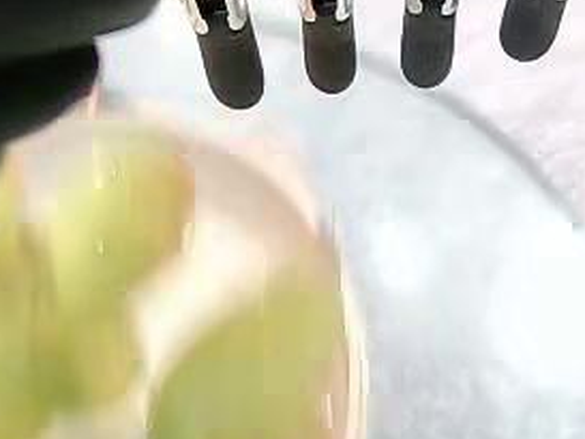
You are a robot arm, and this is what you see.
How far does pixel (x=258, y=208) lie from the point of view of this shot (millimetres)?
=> Roughly 180 mm.
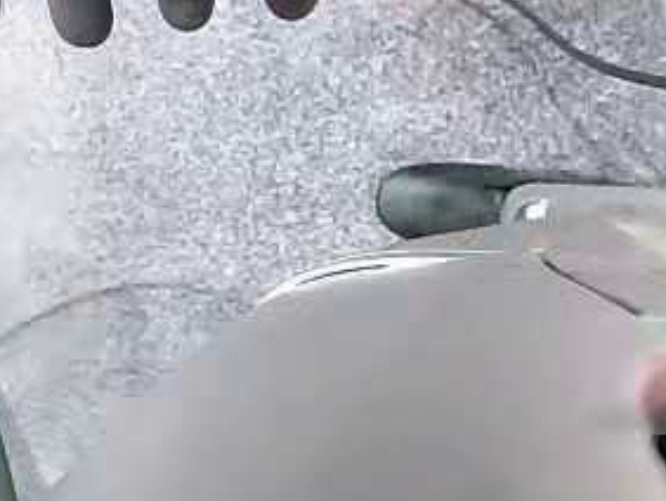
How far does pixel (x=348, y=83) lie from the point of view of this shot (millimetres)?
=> Roughly 656 mm.
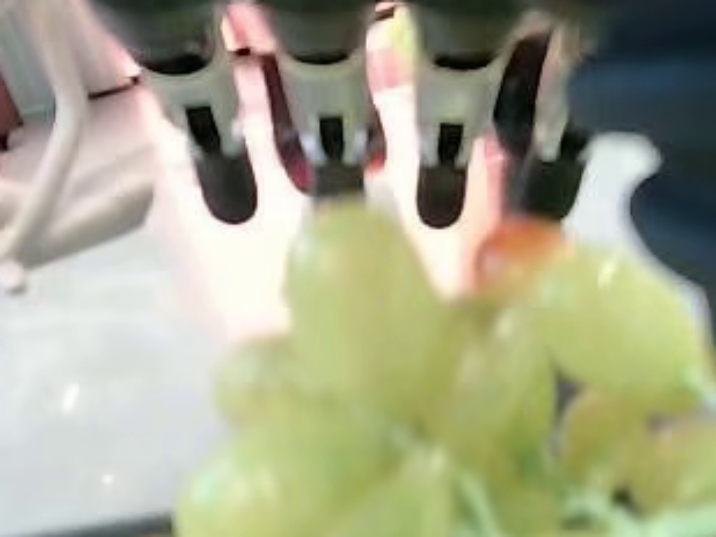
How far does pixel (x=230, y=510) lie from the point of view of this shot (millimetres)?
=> Roughly 106 mm.
